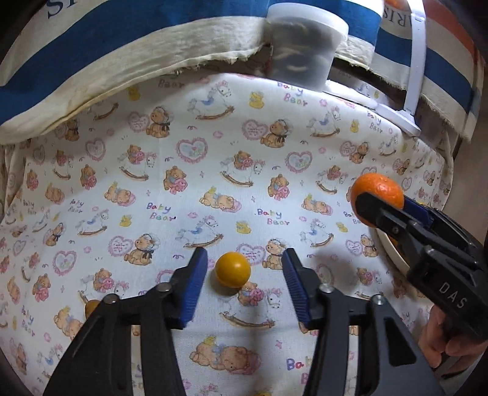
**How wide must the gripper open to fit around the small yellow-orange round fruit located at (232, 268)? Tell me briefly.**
Looks like 0.028 metres.

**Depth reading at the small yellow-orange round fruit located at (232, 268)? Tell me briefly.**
Its depth is about 0.134 metres.

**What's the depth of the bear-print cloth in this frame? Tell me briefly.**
Around 0.226 metres.

